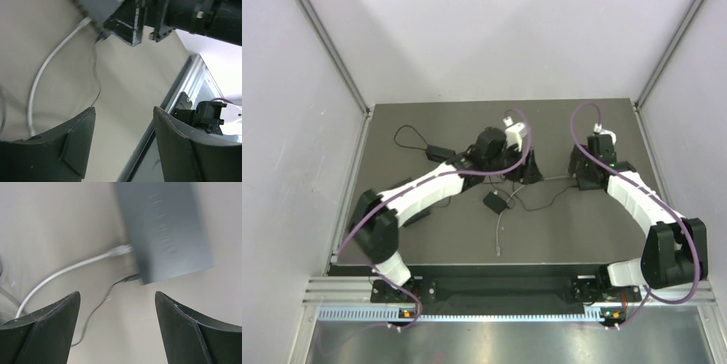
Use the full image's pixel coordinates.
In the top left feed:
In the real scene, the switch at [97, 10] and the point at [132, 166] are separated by 397 mm, point to point.
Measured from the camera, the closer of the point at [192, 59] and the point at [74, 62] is the point at [74, 62].
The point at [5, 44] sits 254 mm from the camera.
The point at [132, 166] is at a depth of 388 mm.
